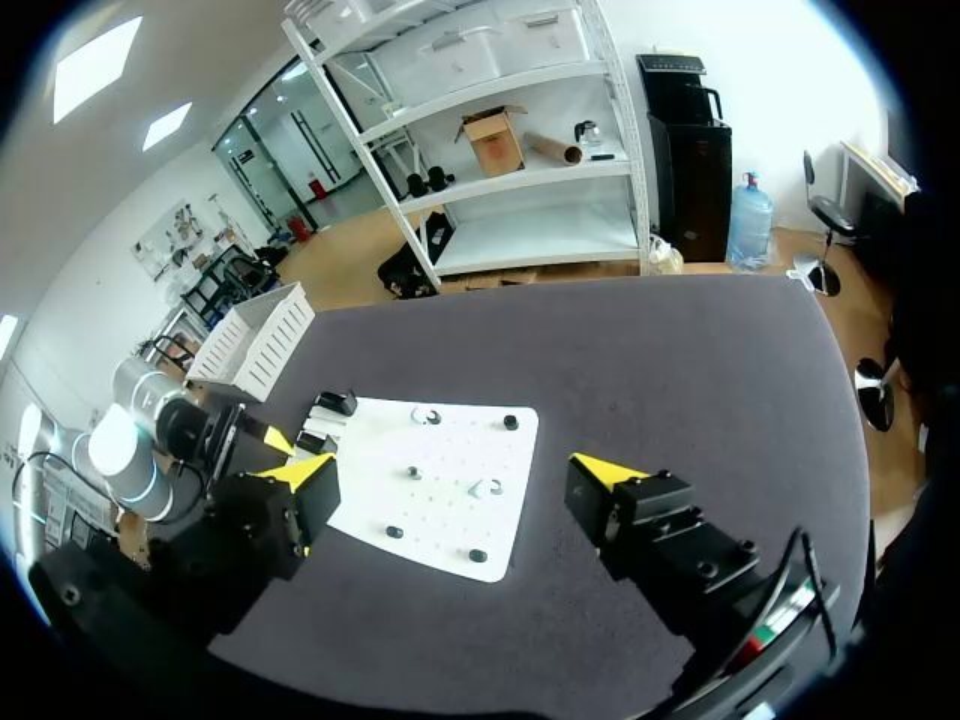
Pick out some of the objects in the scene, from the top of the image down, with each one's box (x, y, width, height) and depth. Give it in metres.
cardboard box: [454, 105, 72, 72]; 1.040 m
brown cardboard tube: [524, 132, 58, 33]; 1.037 m
white metal shelf: [399, 147, 231, 67]; 1.110 m
white metal shelf: [435, 206, 203, 70]; 1.441 m
white plastic basket: [188, 284, 127, 118]; 0.689 m
black plastic clip: [314, 390, 43, 27]; 0.348 m
white pegboard: [304, 398, 234, 184]; 0.264 m

